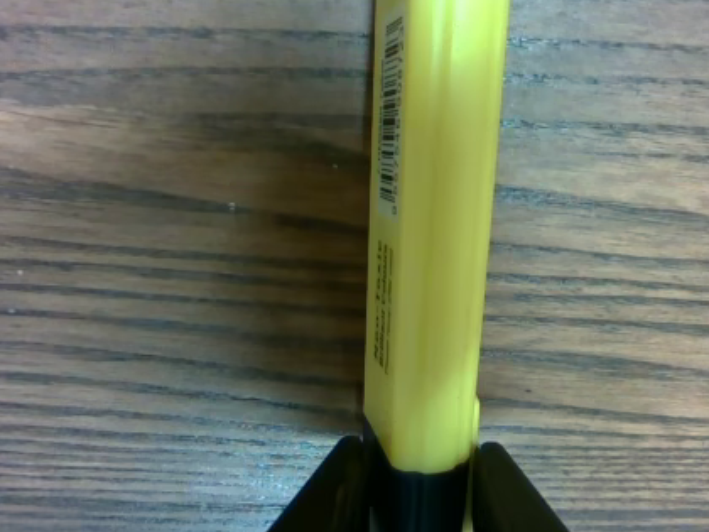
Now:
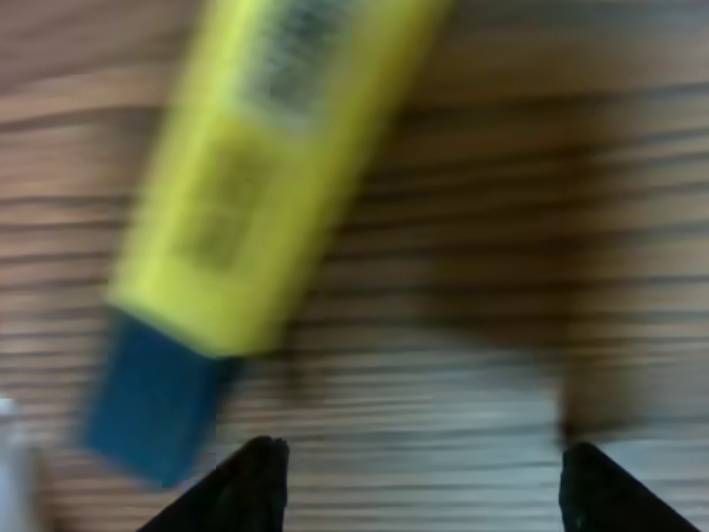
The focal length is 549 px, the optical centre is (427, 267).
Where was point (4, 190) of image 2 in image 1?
out of view
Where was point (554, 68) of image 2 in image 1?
[321, 195]
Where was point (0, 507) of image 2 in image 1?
out of view
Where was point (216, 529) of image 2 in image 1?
on the gripper
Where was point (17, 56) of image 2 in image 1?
out of view
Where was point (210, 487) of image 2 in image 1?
on the gripper
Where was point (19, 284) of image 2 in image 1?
out of view
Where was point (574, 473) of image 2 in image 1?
on the gripper
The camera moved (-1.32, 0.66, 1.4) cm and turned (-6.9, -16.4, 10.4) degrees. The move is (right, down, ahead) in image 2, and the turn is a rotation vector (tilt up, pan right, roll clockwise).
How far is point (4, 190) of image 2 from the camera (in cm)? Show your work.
In image 1: out of view, so can't triangulate
Depth ≈ 10.2 cm
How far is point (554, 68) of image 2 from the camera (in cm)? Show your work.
In image 1: (321, 195)
Lens distortion: small
Corrected for the turn = (321, 195) rotated by (6.9, 16.4, -10.4) degrees = (461, 134)
Disparity in x = 461 − 554 = -93 px
Pixels from centre = 461 − 427 = 34 px
Depth = (focal length × move right − pixels from centre × move ahead) ÷ disparity = (549 × (-1.32) − 34 × 1.4) ÷ (-93) = (-724.68 − 47.6) ÷ (-93) = -772.28 ÷ (-93) = 8.3 cm
